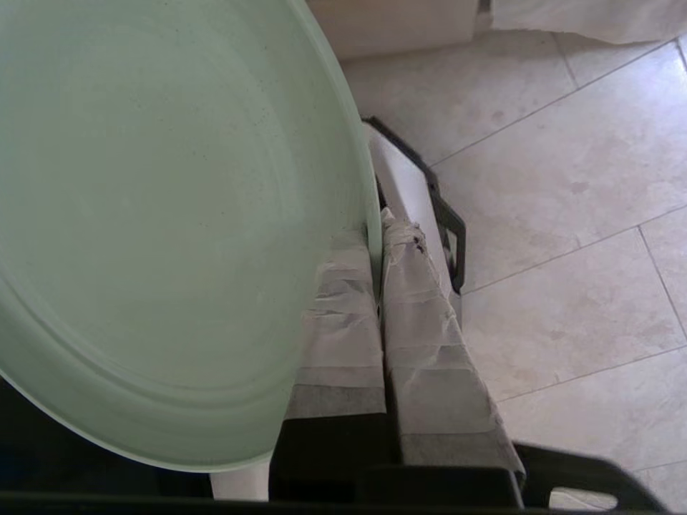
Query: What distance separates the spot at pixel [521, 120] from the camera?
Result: 100.3 cm.
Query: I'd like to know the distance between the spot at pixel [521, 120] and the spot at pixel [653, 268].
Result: 45.4 cm.
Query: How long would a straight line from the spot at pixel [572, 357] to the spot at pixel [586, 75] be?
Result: 67.7 cm.
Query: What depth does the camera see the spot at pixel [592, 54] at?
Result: 92.3 cm.
